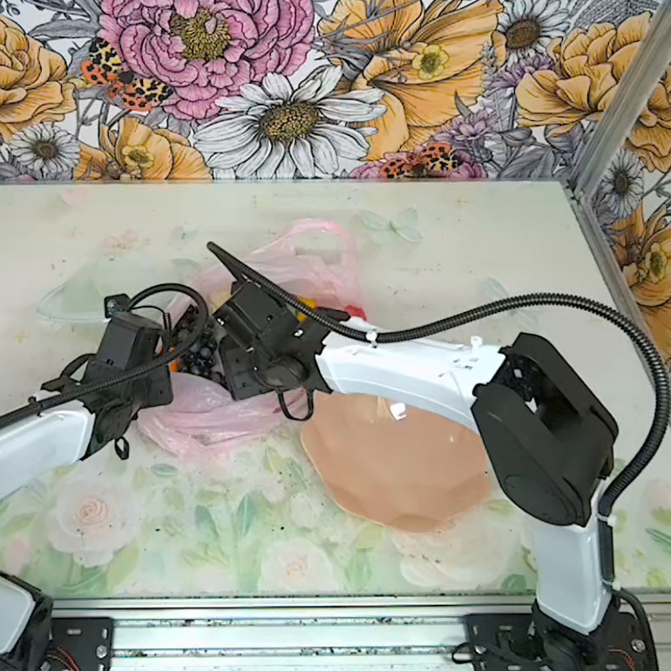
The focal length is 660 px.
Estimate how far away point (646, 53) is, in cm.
104.8
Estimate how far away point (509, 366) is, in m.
0.55
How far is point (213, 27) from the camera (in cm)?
103.6
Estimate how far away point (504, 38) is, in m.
1.05
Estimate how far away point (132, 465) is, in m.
0.90
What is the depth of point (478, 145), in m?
1.23
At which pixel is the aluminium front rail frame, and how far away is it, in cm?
(190, 660), 76.3 cm
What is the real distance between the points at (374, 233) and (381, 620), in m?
0.61
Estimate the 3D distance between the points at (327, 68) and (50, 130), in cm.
50.0
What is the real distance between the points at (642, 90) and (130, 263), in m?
0.91
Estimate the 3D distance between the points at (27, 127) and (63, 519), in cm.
66.9
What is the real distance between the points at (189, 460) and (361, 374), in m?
0.35
